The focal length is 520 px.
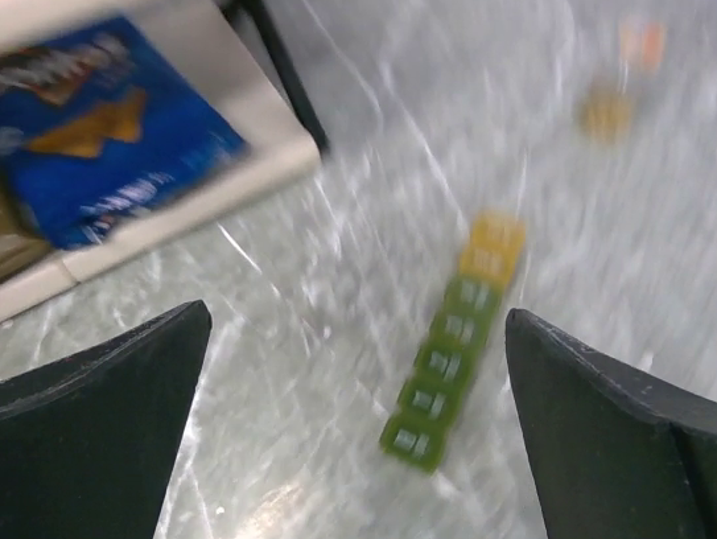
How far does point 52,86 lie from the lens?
464mm

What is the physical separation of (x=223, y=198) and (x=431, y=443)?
262mm

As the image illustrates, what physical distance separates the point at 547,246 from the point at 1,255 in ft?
1.41

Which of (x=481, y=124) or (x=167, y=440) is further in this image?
(x=481, y=124)

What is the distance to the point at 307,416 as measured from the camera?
38.0cm

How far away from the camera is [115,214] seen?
401 millimetres

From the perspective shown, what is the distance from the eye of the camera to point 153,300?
0.43 metres

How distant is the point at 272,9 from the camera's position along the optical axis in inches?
22.86

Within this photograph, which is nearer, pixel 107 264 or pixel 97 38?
pixel 107 264

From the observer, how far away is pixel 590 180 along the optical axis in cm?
46.3

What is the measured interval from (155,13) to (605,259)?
1.679 feet

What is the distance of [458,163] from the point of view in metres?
0.48

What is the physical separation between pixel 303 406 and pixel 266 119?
0.26 metres

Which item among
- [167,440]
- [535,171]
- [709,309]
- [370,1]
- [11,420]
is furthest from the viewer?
[370,1]

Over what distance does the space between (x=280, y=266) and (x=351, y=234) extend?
6.6 centimetres

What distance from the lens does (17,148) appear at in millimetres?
425

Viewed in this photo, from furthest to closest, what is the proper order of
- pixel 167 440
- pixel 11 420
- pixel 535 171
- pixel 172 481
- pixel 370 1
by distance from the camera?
1. pixel 370 1
2. pixel 535 171
3. pixel 172 481
4. pixel 167 440
5. pixel 11 420

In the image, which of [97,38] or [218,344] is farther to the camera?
[97,38]

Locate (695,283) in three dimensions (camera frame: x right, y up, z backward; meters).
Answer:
(0.278, -0.012, -0.414)

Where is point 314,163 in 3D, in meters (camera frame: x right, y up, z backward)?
(-0.039, 0.097, -0.471)

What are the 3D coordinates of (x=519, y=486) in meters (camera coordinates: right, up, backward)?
(0.111, -0.149, -0.353)

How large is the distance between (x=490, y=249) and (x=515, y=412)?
126 millimetres

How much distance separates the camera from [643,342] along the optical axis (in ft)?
1.29
